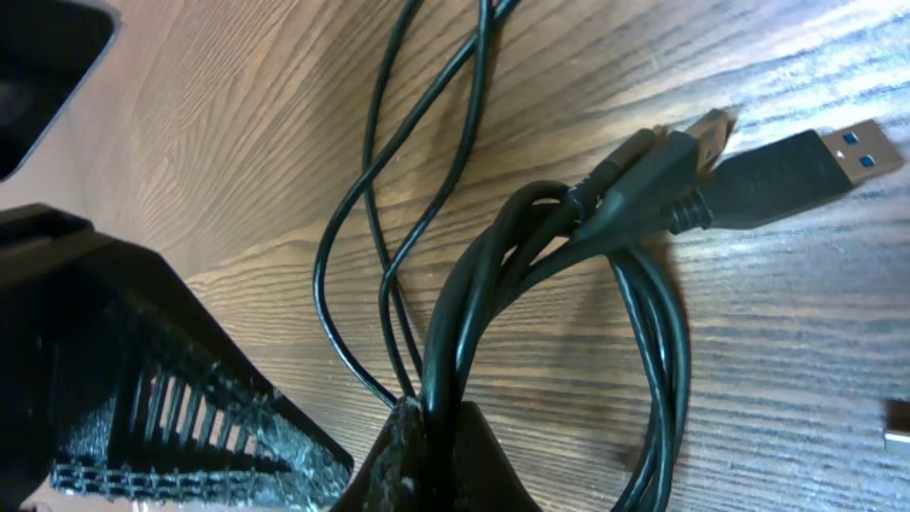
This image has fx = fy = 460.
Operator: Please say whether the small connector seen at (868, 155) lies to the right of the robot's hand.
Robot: yes
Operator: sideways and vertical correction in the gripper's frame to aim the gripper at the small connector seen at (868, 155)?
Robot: right 9.2 centimetres, up 4.9 centimetres
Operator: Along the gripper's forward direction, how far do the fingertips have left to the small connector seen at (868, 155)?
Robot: about 3.0 centimetres
